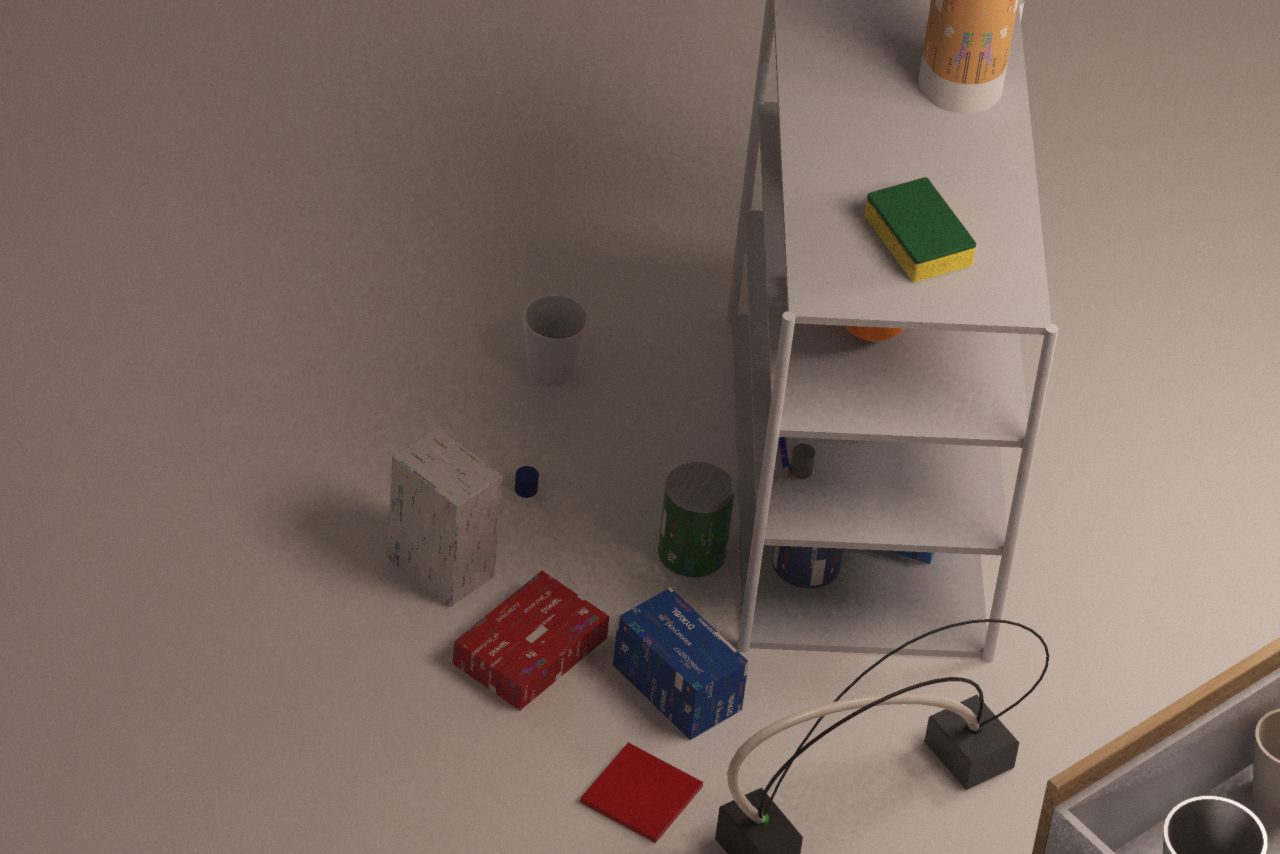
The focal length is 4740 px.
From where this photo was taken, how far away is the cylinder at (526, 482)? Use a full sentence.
The distance from the camera to the cylinder at (526, 482) comes out to 5.14 m.
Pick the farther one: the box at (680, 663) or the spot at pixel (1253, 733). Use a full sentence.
Between the box at (680, 663) and the spot at pixel (1253, 733), the object deeper in the scene is the box at (680, 663).
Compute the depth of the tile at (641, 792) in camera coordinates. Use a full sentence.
The z-distance from the camera to the tile at (641, 792) is 4.86 m.
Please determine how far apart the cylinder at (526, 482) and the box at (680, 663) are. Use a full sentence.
The 3D distance between the cylinder at (526, 482) and the box at (680, 663) comes to 0.34 m.
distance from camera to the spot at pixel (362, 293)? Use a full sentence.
The distance from the camera to the spot at pixel (362, 293) is 5.35 m.
